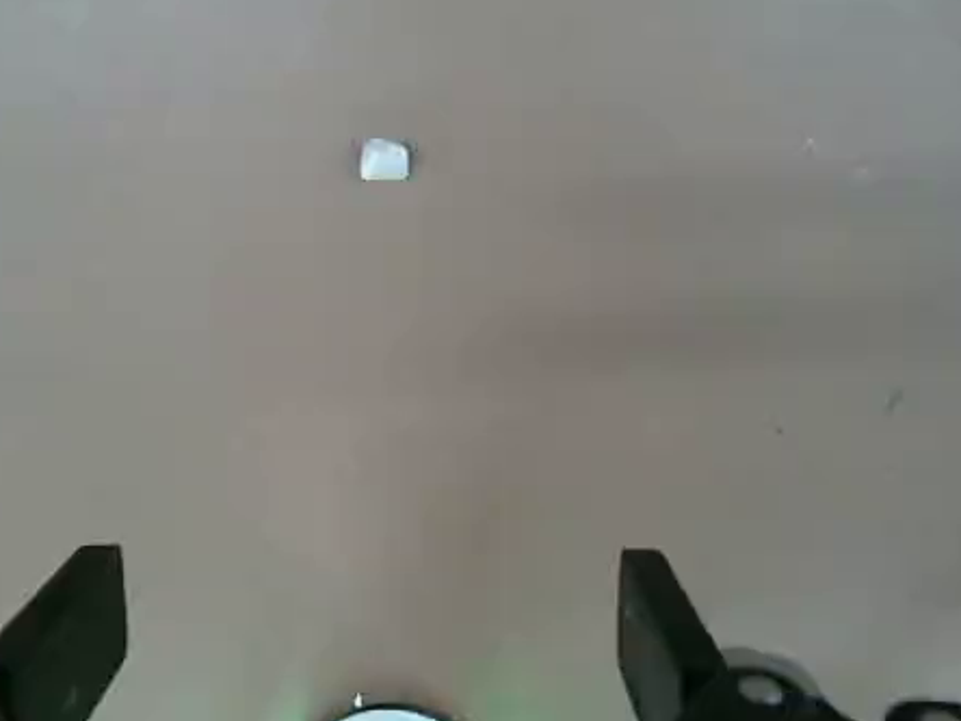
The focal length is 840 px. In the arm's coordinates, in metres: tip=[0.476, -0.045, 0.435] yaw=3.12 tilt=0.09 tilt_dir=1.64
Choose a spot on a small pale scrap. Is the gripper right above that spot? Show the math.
Small pale scrap: pixel (386, 159)
Spot straight below the gripper: (414, 224)
Gap right in the image ≈ -0.019 m
Gap up in the image ≈ 0.047 m
Image right, in the arm's axes = (cos(yaw), sin(yaw)) = (cos(3.12), sin(3.12)) = (-1.000, 0.022)
Image up, in the arm's axes = (-sin(yaw), cos(yaw)) = (-0.022, -1.000)
Move = gap right * image right + gap up * image up = -0.019 * (-1.000, 0.022) + 0.047 * (-0.022, -1.000) = (0.018, -0.047) m
Target = tip + move = (0.476, -0.045) + (0.018, -0.047) = (0.494, -0.092) m
Distance to move = sqrt(0.018^2 + (-0.047)^2) = 0.050 m
Lined up (within 0.02 m)? 0.050 >= 0.02, so no
